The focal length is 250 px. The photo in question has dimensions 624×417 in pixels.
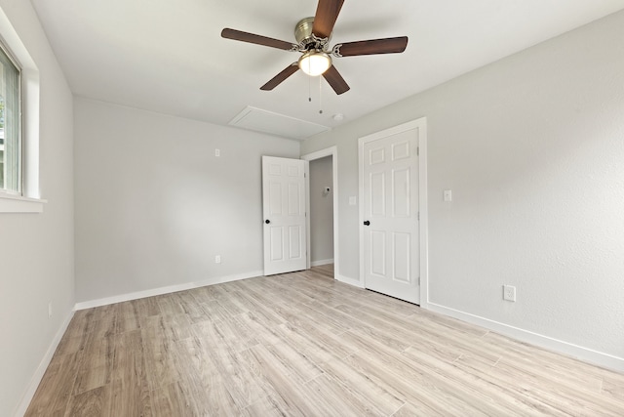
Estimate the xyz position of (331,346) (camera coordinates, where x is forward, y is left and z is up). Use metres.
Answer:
(2.08, -0.16, -1.13)

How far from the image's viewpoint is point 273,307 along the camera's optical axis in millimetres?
2920

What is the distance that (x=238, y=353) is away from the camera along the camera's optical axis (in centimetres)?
201

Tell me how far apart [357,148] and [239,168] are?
190cm

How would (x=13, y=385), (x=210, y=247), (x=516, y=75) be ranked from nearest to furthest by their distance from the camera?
(x=13, y=385) < (x=516, y=75) < (x=210, y=247)

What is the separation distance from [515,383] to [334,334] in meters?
1.28

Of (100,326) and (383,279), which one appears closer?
(100,326)

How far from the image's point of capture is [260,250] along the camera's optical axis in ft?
14.1

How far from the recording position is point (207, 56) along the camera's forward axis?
2.15m

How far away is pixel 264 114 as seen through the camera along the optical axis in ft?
11.4

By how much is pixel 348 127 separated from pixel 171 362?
3.43 meters

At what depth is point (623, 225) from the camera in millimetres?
1716

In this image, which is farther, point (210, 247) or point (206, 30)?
point (210, 247)

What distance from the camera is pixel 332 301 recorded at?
3.08m

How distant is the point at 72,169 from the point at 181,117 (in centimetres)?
140

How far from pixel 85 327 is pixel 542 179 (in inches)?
170

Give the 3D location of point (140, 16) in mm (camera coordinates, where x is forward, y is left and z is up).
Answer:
(1714, 1159, 1301)

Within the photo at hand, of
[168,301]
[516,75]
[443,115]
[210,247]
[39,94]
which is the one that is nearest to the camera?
[39,94]

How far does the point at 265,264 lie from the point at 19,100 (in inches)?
127

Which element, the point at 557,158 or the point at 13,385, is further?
the point at 557,158

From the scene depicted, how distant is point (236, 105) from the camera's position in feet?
10.4

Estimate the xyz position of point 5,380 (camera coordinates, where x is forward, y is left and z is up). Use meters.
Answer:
(1.24, 1.51, -0.84)

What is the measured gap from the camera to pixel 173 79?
2.53 m
